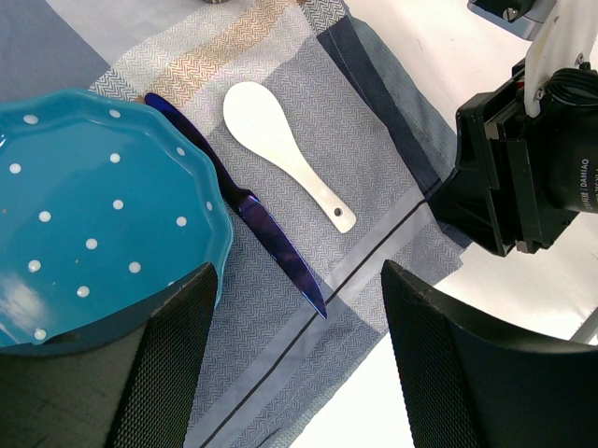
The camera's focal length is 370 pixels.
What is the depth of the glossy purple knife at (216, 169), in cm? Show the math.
Physical size ≈ 19.0 cm
Endpoints: (153, 93), (323, 298)
Apparent size = √((323 - 153)² + (298 - 93)²) = 266 px
Depth = focal length · physical size / apparent size = 370 · 19.0 / 266 = 26.4 cm
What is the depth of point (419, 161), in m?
0.293
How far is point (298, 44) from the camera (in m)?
0.281
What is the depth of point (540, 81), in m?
0.176
